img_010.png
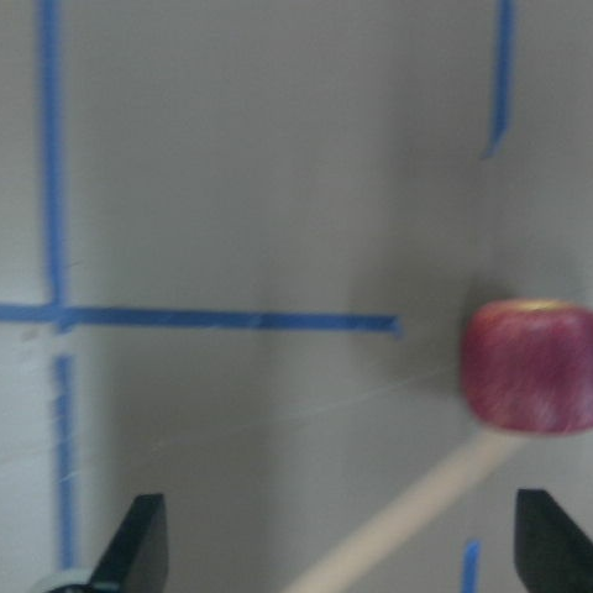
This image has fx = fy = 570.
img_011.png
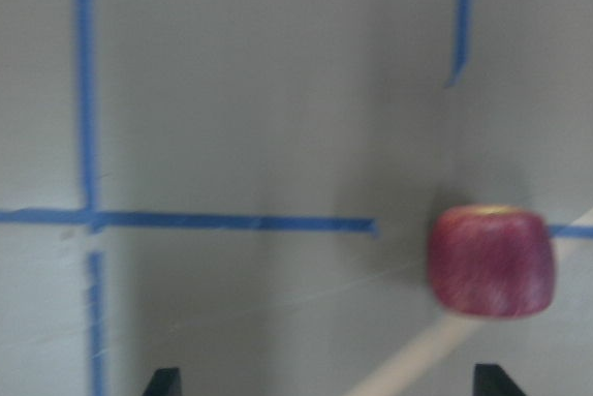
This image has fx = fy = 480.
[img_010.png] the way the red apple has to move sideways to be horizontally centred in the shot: left.
